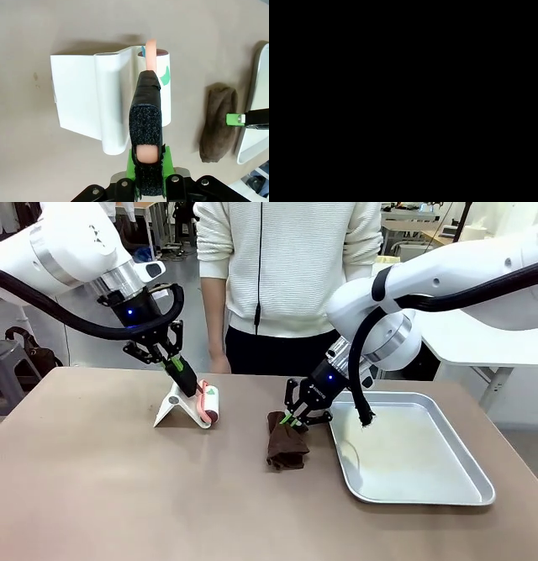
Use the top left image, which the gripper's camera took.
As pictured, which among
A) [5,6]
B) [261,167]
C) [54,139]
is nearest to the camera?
[5,6]

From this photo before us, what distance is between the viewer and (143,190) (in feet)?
0.409

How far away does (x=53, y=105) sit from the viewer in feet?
0.825

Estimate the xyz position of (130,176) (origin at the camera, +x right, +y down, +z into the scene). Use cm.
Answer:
(-0.3, 4.6, 11.0)

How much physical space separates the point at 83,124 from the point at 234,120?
0.881 ft

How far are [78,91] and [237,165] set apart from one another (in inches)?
23.06

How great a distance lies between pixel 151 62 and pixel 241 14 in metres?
0.310

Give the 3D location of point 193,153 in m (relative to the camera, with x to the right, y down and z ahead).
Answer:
(0.139, 0.122, 0.417)

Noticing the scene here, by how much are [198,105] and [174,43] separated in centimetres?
14.0

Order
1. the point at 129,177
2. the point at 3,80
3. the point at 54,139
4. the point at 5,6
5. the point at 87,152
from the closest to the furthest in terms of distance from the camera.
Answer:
1. the point at 129,177
2. the point at 5,6
3. the point at 3,80
4. the point at 54,139
5. the point at 87,152

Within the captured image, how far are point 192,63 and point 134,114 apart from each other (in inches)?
9.72

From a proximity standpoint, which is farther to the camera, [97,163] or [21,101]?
[97,163]

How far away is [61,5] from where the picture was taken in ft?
0.690

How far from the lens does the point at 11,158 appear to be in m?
0.245

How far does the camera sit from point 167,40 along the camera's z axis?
29.1 cm

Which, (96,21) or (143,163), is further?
(96,21)

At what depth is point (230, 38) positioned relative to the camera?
0.345m

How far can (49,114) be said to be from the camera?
25.3cm

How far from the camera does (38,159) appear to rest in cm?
26.6

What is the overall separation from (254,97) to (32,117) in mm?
484

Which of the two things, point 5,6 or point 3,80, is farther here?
point 3,80

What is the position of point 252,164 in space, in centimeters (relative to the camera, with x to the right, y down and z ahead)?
(47.3, 25.1, 62.8)

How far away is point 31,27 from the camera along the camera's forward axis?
20.5 cm
